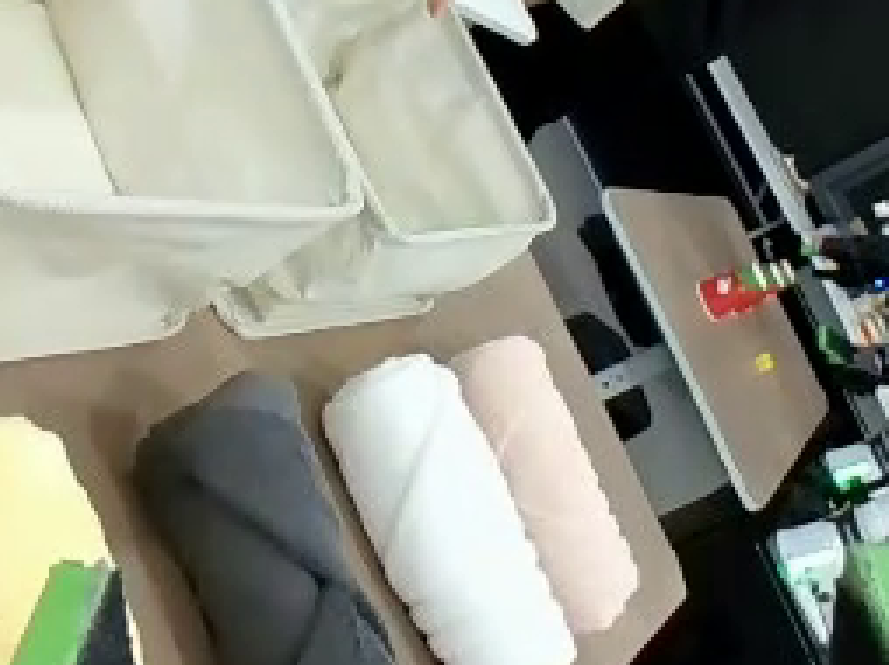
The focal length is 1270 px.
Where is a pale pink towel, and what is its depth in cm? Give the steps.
Location: (512, 390)
Endpoints: (490, 345), (614, 616)
Apparent span = sqrt((614 - 490)**2 + (616 - 345)**2) = 298 px
Real span ~ 21.9 cm
Depth = focal length * real span / apparent span = 1270 * 21.9 / 298 = 93.3 cm
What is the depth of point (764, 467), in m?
2.131
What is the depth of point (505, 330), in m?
1.079
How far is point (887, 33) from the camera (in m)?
4.333
